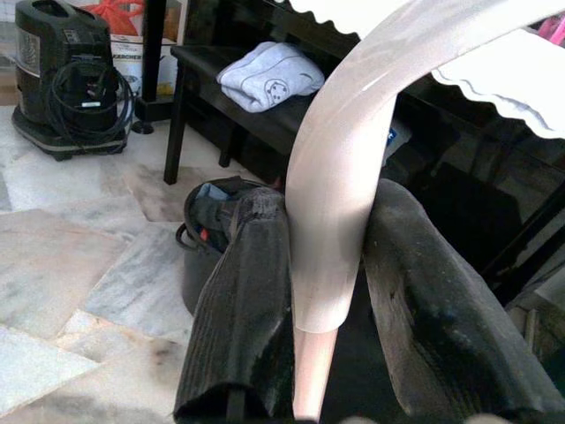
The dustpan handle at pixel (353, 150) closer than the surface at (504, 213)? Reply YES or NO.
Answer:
YES.
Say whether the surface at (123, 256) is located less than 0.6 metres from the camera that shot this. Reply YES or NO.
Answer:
NO.
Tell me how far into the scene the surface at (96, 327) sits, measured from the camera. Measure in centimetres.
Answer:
75.1 centimetres.
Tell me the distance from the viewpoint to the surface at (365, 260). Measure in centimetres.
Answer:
8.8 centimetres.
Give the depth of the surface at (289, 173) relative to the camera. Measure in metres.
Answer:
0.084 metres.
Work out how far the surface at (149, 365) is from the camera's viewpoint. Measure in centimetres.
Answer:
72.6 centimetres.
